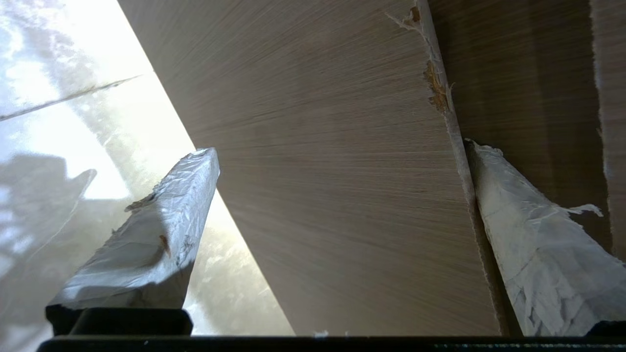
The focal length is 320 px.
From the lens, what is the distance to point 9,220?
34.6 cm

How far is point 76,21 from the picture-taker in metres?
0.357

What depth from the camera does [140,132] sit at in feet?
1.317

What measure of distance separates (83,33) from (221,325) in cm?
43.9

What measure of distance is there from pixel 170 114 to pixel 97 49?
10.7 cm

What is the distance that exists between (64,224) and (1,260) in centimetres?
6.6

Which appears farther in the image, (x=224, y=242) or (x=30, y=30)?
(x=224, y=242)

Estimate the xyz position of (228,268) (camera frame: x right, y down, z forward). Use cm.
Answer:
(-13.0, 14.1, 48.1)

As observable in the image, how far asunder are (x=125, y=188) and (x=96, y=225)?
0.183ft

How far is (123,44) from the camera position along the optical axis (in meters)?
0.383

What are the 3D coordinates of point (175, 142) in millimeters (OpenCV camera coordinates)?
(-187, -47, 425)

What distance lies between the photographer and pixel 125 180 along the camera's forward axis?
399mm

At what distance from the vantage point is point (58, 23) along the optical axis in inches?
13.77

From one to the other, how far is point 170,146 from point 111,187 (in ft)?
0.288

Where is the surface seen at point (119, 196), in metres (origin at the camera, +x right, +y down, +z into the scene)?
(-0.248, 0.026, 0.397)

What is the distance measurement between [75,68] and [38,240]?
0.675ft

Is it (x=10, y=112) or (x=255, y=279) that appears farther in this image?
(x=255, y=279)

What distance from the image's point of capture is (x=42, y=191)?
358mm

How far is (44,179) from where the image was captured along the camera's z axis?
357 millimetres

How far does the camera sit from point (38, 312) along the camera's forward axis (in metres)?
0.368

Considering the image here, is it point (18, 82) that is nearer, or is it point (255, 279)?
point (18, 82)
